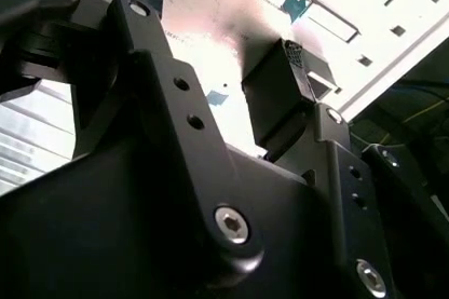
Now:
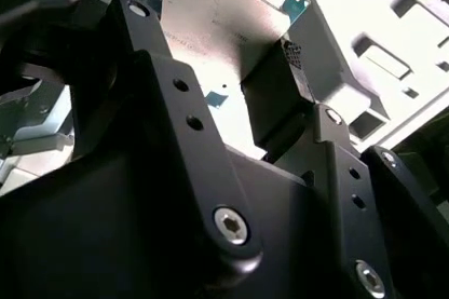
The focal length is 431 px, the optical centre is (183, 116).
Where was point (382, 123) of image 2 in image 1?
[328, 89]
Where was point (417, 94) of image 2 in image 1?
[370, 62]
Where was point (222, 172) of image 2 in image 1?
on the gripper
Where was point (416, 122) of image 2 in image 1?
[372, 92]
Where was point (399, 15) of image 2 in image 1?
out of view
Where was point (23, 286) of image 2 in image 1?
on the gripper
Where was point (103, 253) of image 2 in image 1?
on the gripper
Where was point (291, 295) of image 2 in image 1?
on the gripper
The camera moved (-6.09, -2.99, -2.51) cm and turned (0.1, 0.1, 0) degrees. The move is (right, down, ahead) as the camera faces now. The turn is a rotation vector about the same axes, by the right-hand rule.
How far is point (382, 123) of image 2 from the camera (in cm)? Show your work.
Match in image 1: (328, 89)
Lens distortion: small
Without the rotation = (328, 89) rotated by (-0.1, -0.1, 0) degrees = (327, 90)
Disparity in x = 327 − 382 = -55 px
Pixels from centre = 327 − 183 = 144 px
Depth = (focal length × move right − pixels from centre × move ahead) / disparity = (431 × (-6.09) − 144 × (-2.51)) / (-55) = (-2624.79 − (-361.44)) / (-55) = -2263.35 / (-55) = 41.2 cm
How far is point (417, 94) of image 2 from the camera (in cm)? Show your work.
Match in image 1: (370, 62)
Lens distortion: small
Without the rotation = (370, 62) rotated by (-0.1, -0.1, 0) degrees = (369, 63)
Disparity in x = 369 − 417 = -48 px
Pixels from centre = 369 − 183 = 186 px
Depth = (focal length × move right − pixels from centre × move ahead) / disparity = (431 × (-6.09) − 186 × (-2.51)) / (-48) = (-2624.79 − (-466.86)) / (-48) = -2157.93 / (-48) = 45.0 cm
